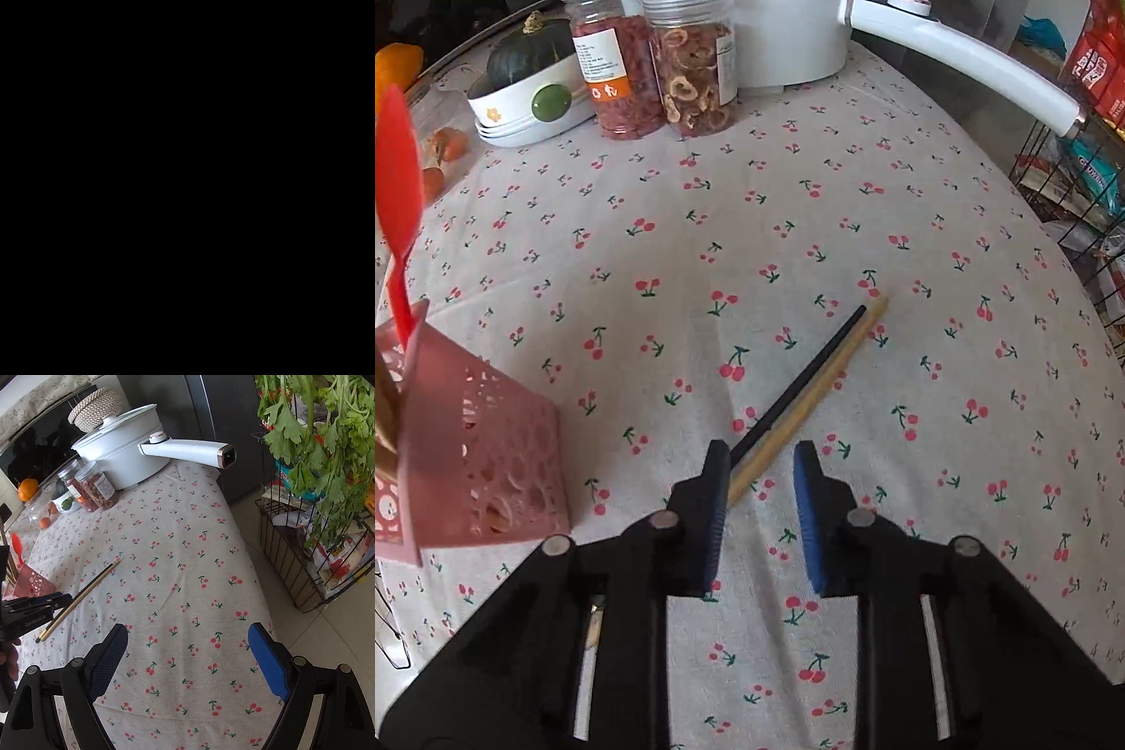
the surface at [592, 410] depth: 16.0cm
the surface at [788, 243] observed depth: 18.8cm
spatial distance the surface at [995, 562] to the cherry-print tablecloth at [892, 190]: 22.3cm
